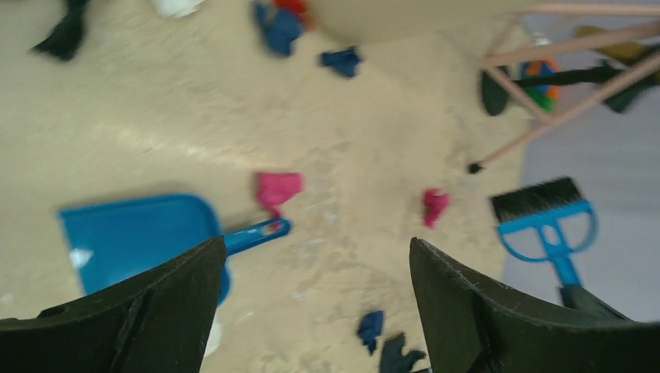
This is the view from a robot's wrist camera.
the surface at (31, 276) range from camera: 245 mm.
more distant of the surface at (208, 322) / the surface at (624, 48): The surface at (624, 48).
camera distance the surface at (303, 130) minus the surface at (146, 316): 299 mm.
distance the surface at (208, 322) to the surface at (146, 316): 45 mm.
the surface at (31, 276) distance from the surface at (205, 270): 218 mm.
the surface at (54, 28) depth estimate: 231 mm.
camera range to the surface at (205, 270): 122 mm.
